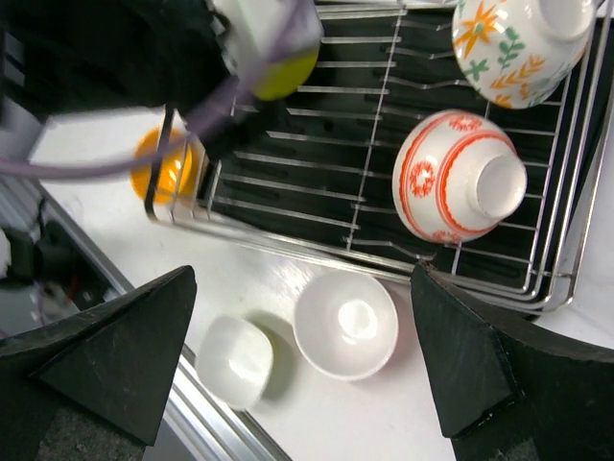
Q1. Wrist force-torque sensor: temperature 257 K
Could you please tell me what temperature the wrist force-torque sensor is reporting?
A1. It reports 257 K.

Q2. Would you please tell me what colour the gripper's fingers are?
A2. The gripper's fingers are black.

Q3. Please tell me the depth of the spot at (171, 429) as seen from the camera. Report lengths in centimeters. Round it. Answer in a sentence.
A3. The range from the camera to the spot at (171, 429) is 53cm.

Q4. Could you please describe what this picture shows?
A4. Two dark gripper fingers are above a white surface with small white cups or bowls on it, beside a metal wire rack holding patterned bowls, with a blurry cable and dark equipment in the foreground.

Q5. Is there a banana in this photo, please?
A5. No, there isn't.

